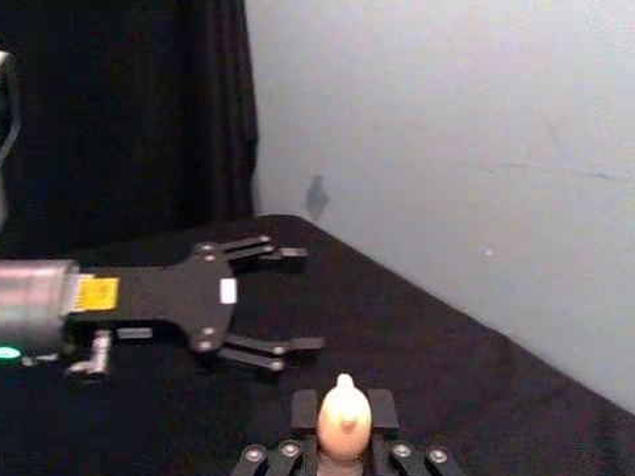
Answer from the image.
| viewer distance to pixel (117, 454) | 0.363 m |
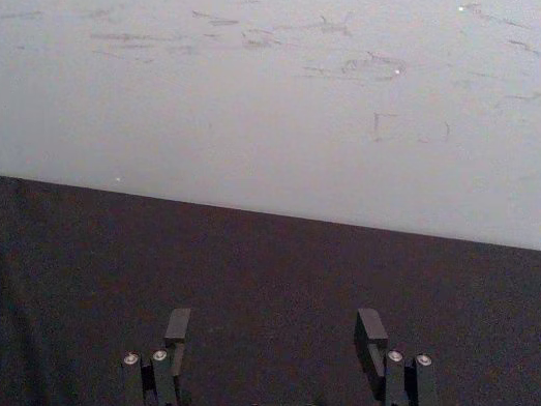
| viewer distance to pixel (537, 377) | 0.274 m |
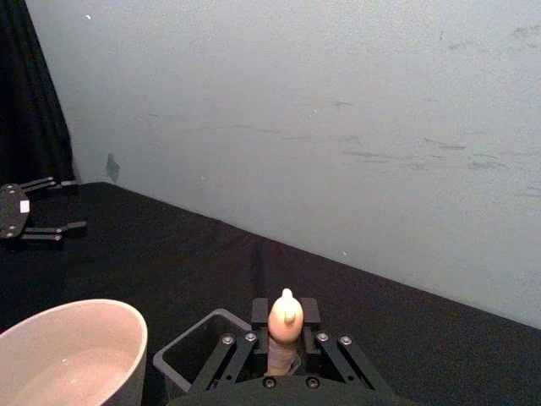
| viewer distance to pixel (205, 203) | 0.632 m |
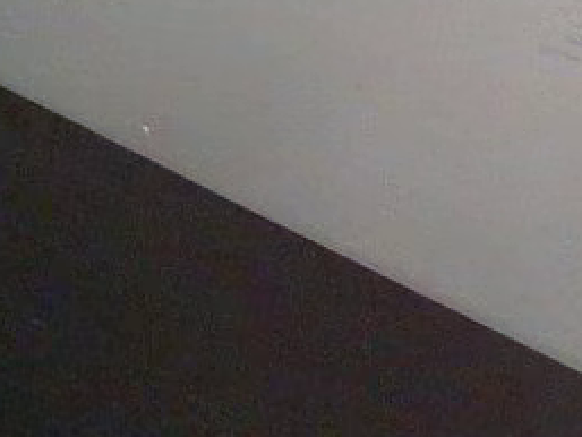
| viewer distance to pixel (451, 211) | 0.435 m |
